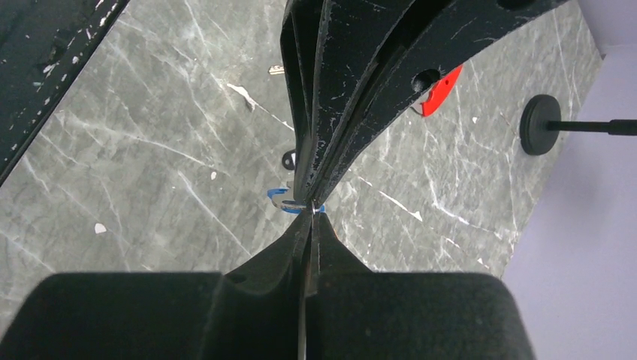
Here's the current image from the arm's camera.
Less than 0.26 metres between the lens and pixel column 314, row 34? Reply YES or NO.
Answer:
YES
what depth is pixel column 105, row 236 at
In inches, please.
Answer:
11.3 inches
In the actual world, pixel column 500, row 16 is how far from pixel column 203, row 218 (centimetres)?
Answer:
30.9 centimetres
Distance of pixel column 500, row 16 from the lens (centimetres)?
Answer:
7.5 centimetres
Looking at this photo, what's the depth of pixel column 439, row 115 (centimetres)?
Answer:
46.6 centimetres
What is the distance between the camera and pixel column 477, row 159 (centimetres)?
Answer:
52.6 centimetres
